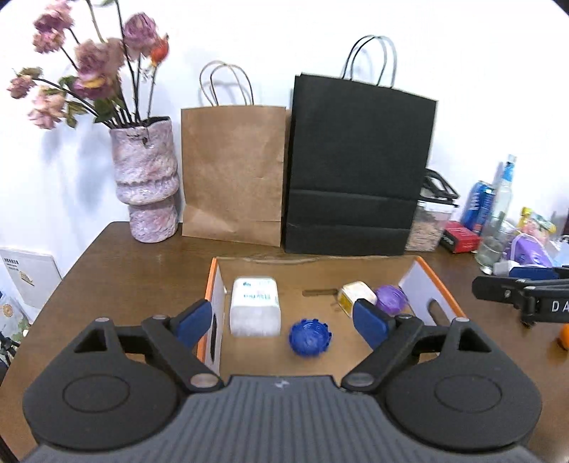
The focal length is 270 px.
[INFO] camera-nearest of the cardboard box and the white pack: white pack
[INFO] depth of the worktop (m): 0.445
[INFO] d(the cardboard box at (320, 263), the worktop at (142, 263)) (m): 0.322
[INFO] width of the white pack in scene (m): 0.064
